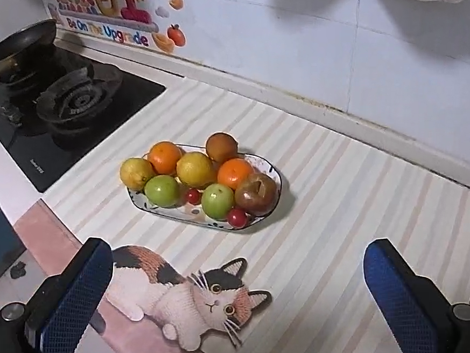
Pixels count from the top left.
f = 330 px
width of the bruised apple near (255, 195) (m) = 0.06
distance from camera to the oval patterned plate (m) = 0.55
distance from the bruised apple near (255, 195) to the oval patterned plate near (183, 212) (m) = 0.14
